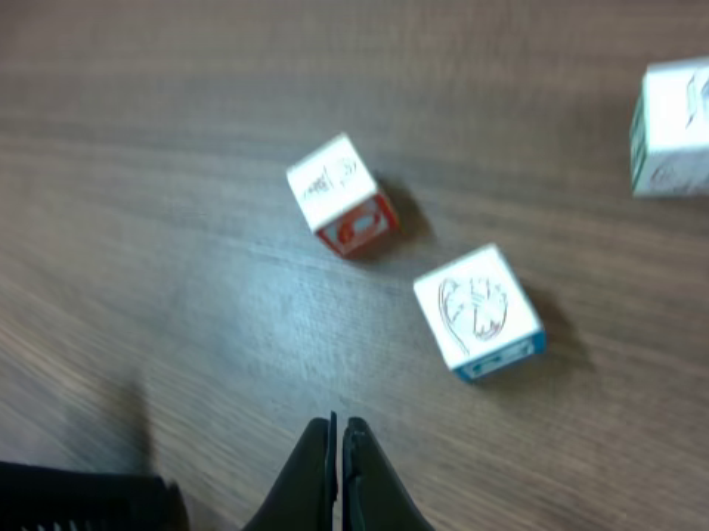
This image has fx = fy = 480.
<question>the depth at the surface at 170,183?</question>
<answer>About 25.6 cm.</answer>
<question>Which is farther out, the surface at 585,508 or the surface at 268,224?</question>
<answer>The surface at 268,224, by depth.</answer>
<question>depth of the surface at 489,459</question>
<answer>It's roughly 15.7 cm from the lens.</answer>
<question>Verify: the surface at 123,294 has smaller depth from the camera than the surface at 656,400. Yes or no?</question>
<answer>no</answer>
